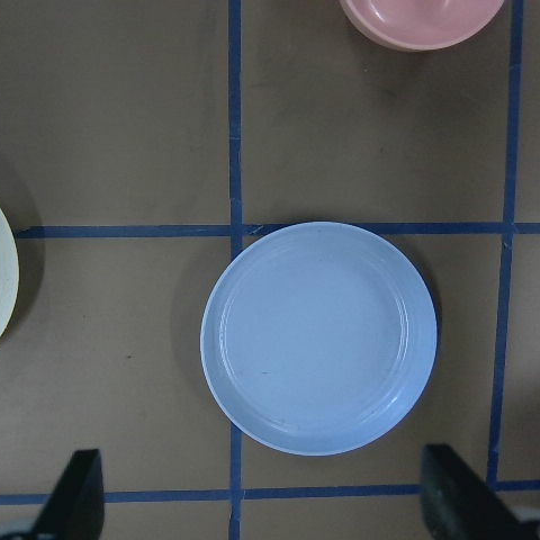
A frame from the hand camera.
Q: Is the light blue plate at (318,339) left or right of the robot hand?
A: right
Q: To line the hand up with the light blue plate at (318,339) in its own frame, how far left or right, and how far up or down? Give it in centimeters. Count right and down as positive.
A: 7.5, 3.1
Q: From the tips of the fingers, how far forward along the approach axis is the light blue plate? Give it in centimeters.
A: 29.9
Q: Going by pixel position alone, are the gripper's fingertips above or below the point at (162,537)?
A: above
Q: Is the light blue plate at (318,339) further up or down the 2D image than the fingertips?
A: up
